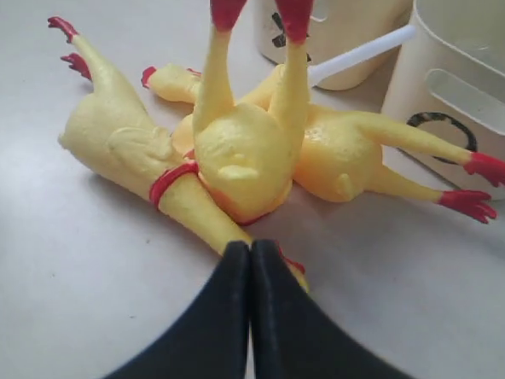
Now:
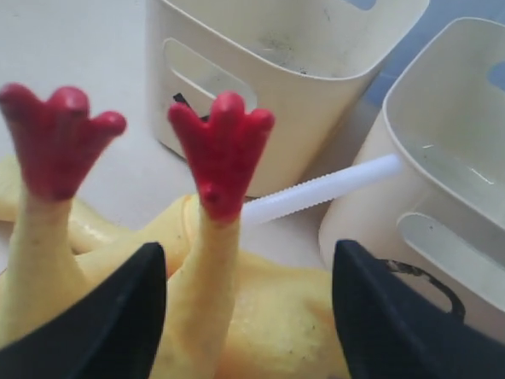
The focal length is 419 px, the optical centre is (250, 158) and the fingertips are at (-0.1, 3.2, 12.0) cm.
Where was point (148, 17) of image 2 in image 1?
out of view
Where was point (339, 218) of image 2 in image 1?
[390, 96]
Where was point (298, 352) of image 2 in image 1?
[350, 150]
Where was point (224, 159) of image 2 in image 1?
[295, 5]
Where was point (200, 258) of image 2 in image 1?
[287, 70]
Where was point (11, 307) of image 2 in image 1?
[204, 94]
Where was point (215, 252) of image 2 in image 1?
[294, 63]
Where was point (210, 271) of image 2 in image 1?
[292, 76]
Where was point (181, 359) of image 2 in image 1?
[280, 129]
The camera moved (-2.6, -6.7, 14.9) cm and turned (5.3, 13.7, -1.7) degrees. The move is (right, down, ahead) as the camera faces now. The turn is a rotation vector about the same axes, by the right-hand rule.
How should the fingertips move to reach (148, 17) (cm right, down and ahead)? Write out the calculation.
In image 1: out of view, so can't triangulate
Depth ≈ 29.8 cm
Right of the camera = (x − centre x) × depth ÷ focal length = (148 − 250) × 29.8 ÷ 419 = -7.3 cm
Down from the camera = (y − centre y) × depth ÷ focal length = (17 − 158) × 29.8 ÷ 419 = -10.0 cm
From the fingertips = (right, down, depth) − fingertips = (-7.3, -10.0, 29.8) − (-0.1, 3.2, 12.0) = (-7.2, -13.2, 17.8) cm
Would the fingertips close on that exact spot? no
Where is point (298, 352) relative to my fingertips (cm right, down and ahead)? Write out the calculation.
In image 1: (350, 150)
Lens distortion: small
Corrected for the turn = (350, 150) rotated by (-5.3, -13.7, 1.7) degrees = (248, 190)
Disparity in y = 190 − 352 = -162 px
Pixels from centre = 190 − 158 = 32 px
Depth = (focal length × move down − pixels from centre × move ahead) ÷ disparity = (419 × (-6.7) − 32 × 14.9) ÷ (-162) = (-2807.3 − 476.8) ÷ (-162) = -3284.1 ÷ (-162) = 20.3 cm
Right of the camera = (x − centre x) × depth ÷ focal length = (298 − 250) × 20.3 ÷ 419 = 2.3 cm
Down from the camera = (y − centre y) × depth ÷ focal length = (352 − 158) × 20.3 ÷ 419 = 9.4 cm
From the fingertips = (right, down, depth) − fingertips = (2.3, 9.4, 20.3) − (-0.1, 3.2, 12.0) = (2.4, 6.2, 8.3) cm
Would the fingertips close on that exact spot? no
